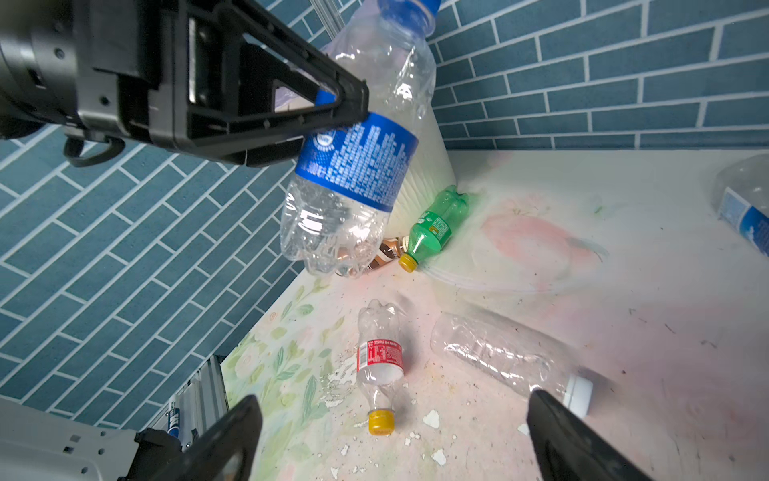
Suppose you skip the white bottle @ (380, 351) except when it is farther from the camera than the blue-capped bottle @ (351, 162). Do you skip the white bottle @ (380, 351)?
No
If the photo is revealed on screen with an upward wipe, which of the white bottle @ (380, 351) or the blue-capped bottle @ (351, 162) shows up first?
The white bottle
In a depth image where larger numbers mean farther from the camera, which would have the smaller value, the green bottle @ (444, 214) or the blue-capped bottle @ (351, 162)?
The blue-capped bottle
